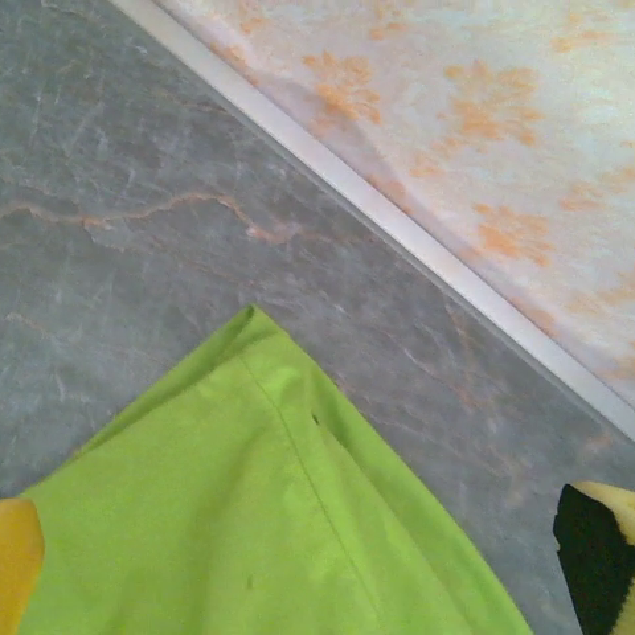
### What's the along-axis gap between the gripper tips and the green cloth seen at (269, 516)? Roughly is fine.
14 cm forward.

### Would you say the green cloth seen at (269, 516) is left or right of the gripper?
The green cloth seen at (269, 516)? left.

